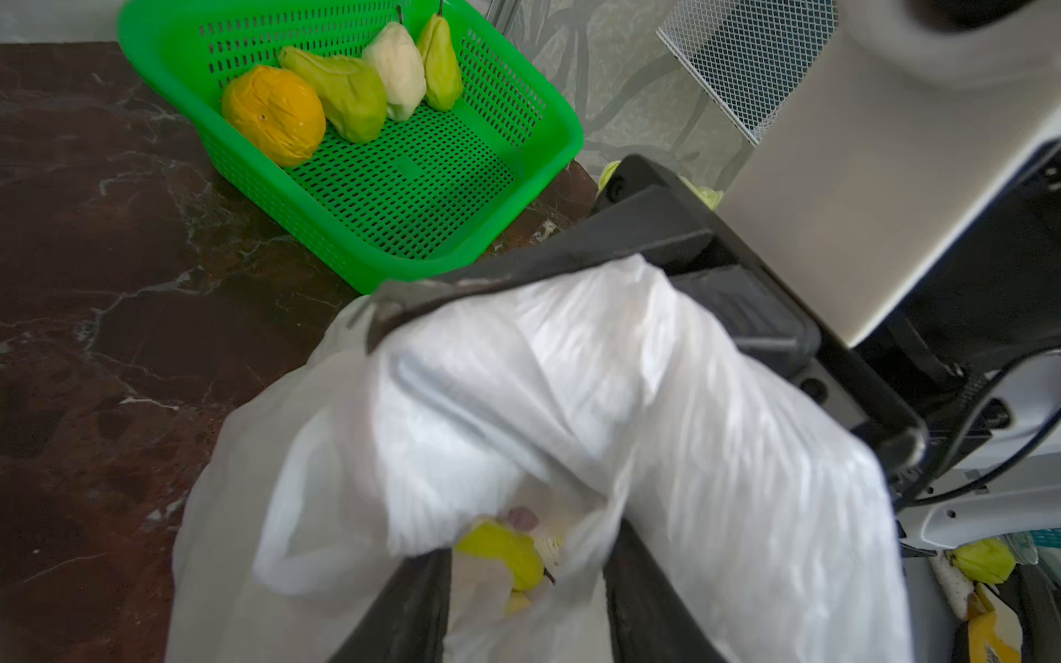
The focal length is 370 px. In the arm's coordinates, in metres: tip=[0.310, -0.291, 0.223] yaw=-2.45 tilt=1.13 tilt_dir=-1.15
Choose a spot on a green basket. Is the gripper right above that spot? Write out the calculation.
Green basket: at (399, 205)
Going straight down, the gripper lands at: (374, 576)
Offset right in the picture ~ -0.044 m (measured in the arm's xy plane; from this camera angle, the point appears right of the landing spot)
Offset up in the picture ~ 0.308 m
Picture right, in the arm's axes = (cos(yaw), sin(yaw)) = (cos(-2.45), sin(-2.45)) = (-0.770, -0.638)
Picture up, in the arm's axes = (-sin(yaw), cos(yaw)) = (0.638, -0.770)
Move = offset right * picture right + offset up * picture up = -0.044 * (-0.770, -0.638) + 0.308 * (0.638, -0.770) = (0.230, -0.209) m
New position = tip + move = (0.310, -0.291) + (0.230, -0.209) = (0.540, -0.500) m
Distance to move = sqrt(0.230**2 + (-0.209)**2) = 0.311 m
Lined up (within 0.02 m)? 0.311 >= 0.02, so no
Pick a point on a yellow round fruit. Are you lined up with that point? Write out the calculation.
Yellow round fruit: at (270, 104)
Going straight down, the gripper lands at: (374, 576)
Offset right in the picture ~ -0.156 m
Offset up in the picture ~ 0.293 m
Picture right, in the arm's axes = (cos(yaw), sin(yaw)) = (cos(-2.45), sin(-2.45)) = (-0.770, -0.638)
Picture up, in the arm's axes = (-sin(yaw), cos(yaw)) = (0.638, -0.770)
Move = offset right * picture right + offset up * picture up = -0.156 * (-0.770, -0.638) + 0.293 * (0.638, -0.770) = (0.307, -0.126) m
New position = tip + move = (0.310, -0.291) + (0.307, -0.126) = (0.617, -0.417) m
Distance to move = sqrt(0.307**2 + (-0.126)**2) = 0.332 m
Lined up (within 0.02 m)? 0.332 >= 0.02, so no
